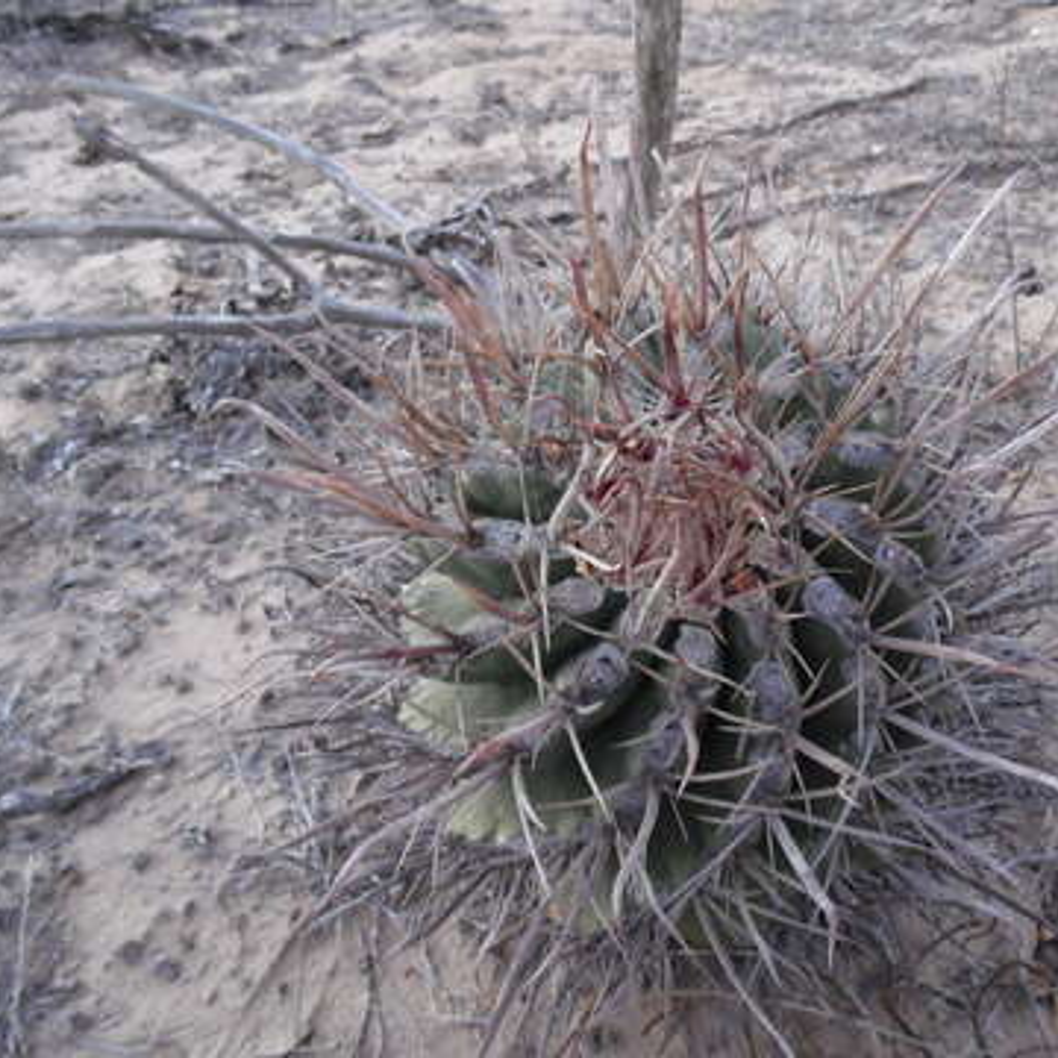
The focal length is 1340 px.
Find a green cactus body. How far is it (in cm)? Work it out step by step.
Position in the image: (653, 636)
Edge pixels: (577, 924), (800, 360)
Apparent size = sqrt((800 - 577)^2 + (924 - 360)^2) = 606 px
True size ≈ 22.4 cm
Depth = focal length * true size / apparent size = 1340 * 22.4 / 606 = 49.5 cm
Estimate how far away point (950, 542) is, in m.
0.54
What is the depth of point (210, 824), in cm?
71.7
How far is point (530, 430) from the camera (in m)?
0.52
